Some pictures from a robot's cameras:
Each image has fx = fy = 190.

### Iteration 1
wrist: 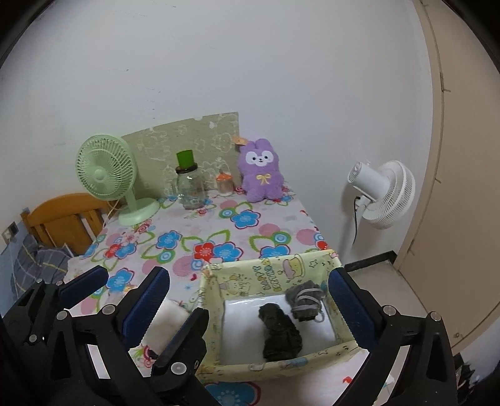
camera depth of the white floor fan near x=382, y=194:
58.9 cm
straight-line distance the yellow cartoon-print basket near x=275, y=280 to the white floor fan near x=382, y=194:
58.0 cm
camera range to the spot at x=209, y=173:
70.4 cm
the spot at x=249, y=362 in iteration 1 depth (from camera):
20.9 cm

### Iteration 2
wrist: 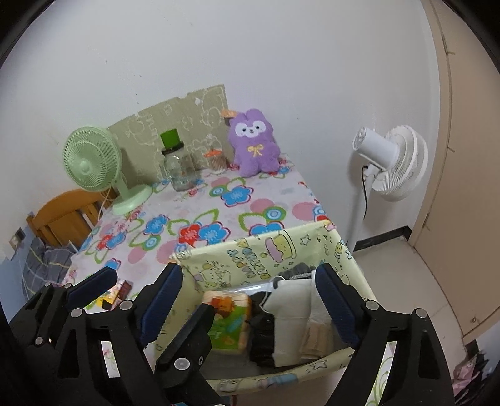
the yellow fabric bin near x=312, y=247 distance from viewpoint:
21.7 cm
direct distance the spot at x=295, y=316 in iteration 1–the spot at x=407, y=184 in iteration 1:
59.2 cm
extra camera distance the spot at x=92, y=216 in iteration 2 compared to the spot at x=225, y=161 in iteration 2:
10.0 cm
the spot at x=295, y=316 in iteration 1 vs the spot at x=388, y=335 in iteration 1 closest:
The spot at x=388, y=335 in iteration 1
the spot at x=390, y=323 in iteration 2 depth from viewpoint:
5.3 cm
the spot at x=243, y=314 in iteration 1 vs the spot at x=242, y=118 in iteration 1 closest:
The spot at x=243, y=314 in iteration 1
